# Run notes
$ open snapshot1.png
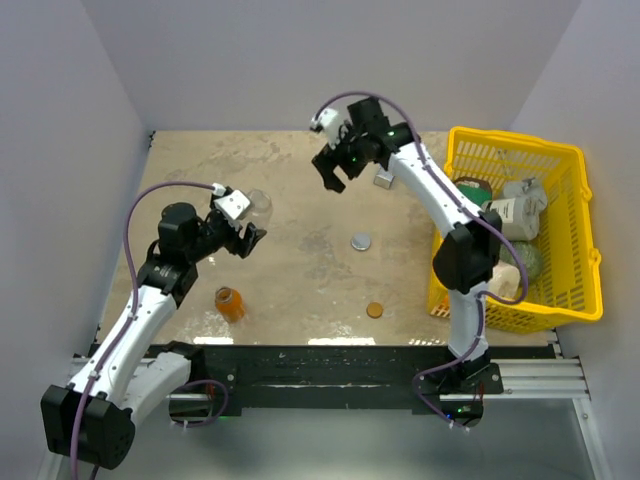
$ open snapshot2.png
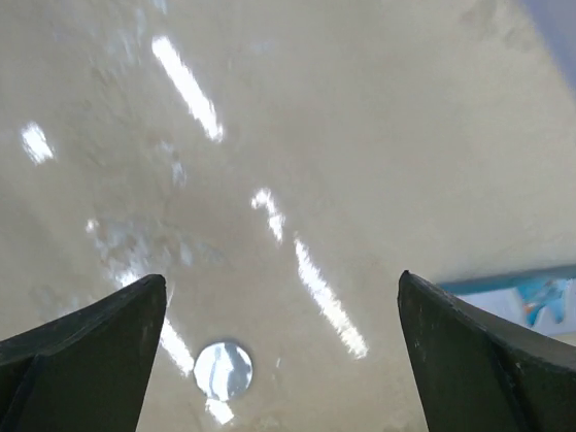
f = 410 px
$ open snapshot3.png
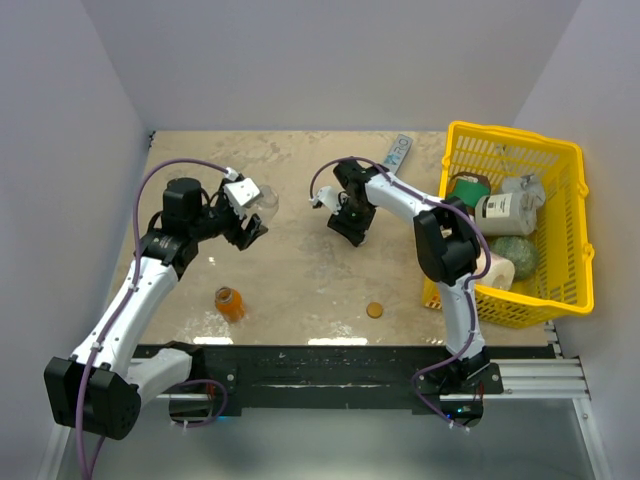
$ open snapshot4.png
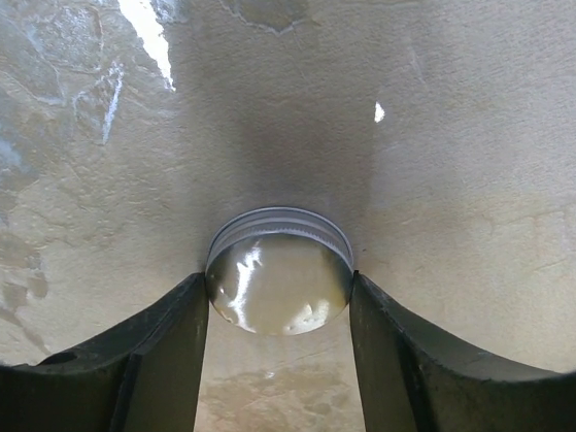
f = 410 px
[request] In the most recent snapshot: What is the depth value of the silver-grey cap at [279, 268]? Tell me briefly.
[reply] I'd say 14 centimetres.
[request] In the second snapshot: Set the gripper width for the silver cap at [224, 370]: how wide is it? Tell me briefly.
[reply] It's about 5 centimetres across.
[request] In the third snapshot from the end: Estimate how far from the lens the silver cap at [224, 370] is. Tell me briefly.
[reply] Its depth is about 37 centimetres.
